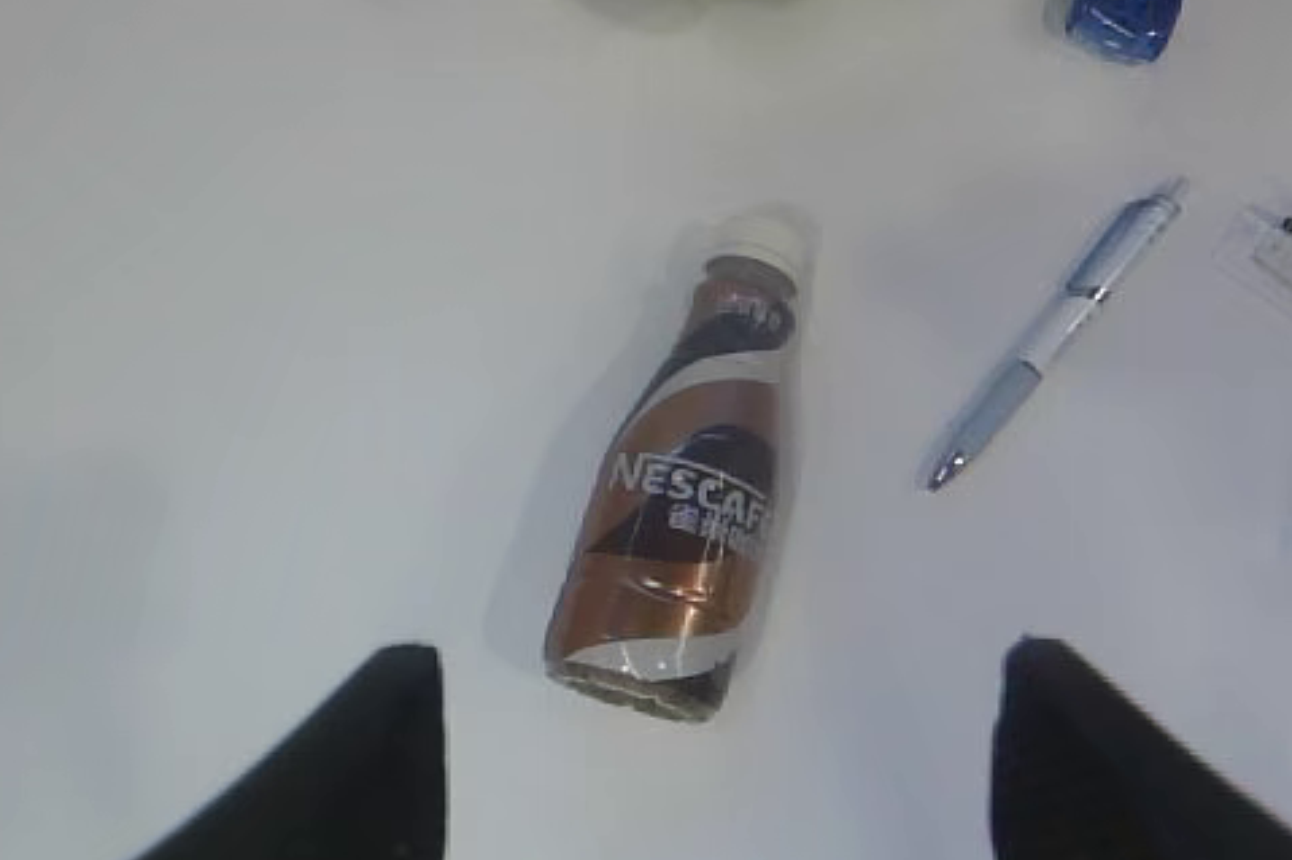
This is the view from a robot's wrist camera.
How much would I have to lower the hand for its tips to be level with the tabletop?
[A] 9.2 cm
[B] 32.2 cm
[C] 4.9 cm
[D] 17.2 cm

B

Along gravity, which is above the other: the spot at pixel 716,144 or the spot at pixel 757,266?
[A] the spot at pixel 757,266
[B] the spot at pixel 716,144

A

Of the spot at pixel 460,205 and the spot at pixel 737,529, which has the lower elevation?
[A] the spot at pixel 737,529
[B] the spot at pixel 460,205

B

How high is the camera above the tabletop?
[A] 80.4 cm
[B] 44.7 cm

B

